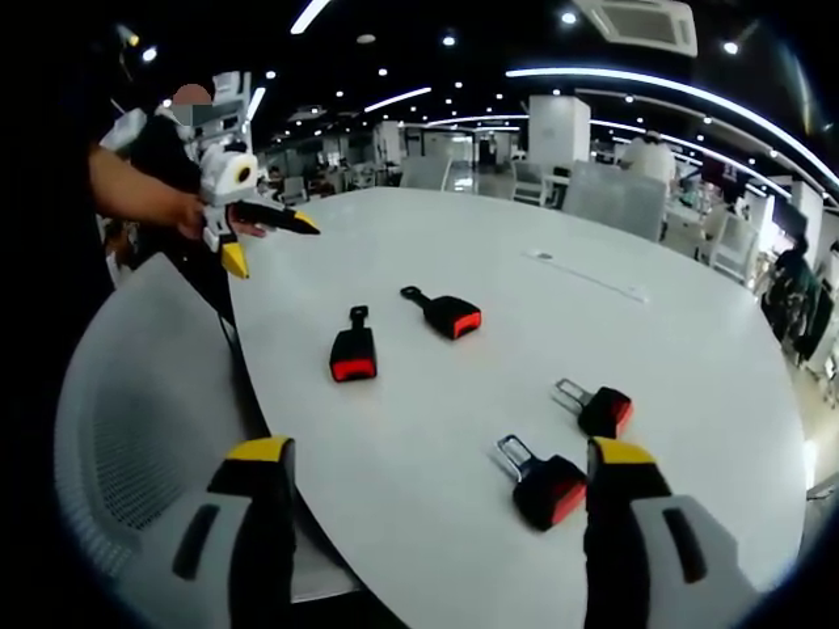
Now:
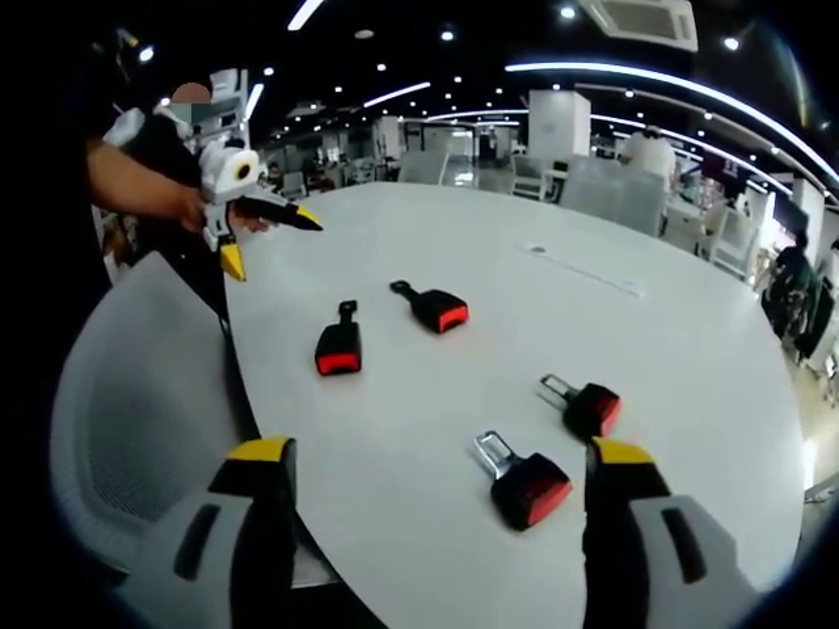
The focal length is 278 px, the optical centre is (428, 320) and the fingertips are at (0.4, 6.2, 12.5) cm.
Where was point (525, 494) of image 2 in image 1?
[548, 495]
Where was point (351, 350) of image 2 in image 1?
[366, 356]
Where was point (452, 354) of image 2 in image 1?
[466, 360]
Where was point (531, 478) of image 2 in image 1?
[553, 480]
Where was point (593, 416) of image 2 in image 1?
[608, 418]
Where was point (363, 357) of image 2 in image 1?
[378, 362]
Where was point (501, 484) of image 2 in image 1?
[523, 486]
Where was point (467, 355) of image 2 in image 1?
[480, 361]
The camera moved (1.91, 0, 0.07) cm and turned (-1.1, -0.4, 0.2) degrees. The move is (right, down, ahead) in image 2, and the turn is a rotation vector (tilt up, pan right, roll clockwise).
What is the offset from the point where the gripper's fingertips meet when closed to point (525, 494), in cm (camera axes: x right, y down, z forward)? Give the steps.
Match in image 1: (548, 495)
Lens distortion: too large to triangulate
Depth by eye ≈ 15.6 cm
Right of the camera ≈ 6.7 cm
Down from the camera ≈ 12.0 cm
Offset = (right, down, depth) − fingertips = (6.7, 12.0, 15.6) − (0.4, 6.2, 12.5) = (6.3, 5.8, 3.1) cm
Between the fingers? no
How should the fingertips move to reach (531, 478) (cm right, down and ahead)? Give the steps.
Match in image 1: (553, 480)
Lens distortion: too large to triangulate
Depth by eye ≈ 16.6 cm
Right of the camera ≈ 7.4 cm
Down from the camera ≈ 11.4 cm
Offset = (right, down, depth) − fingertips = (7.4, 11.4, 16.6) − (0.4, 6.2, 12.5) = (7.0, 5.2, 4.1) cm
Between the fingers? no
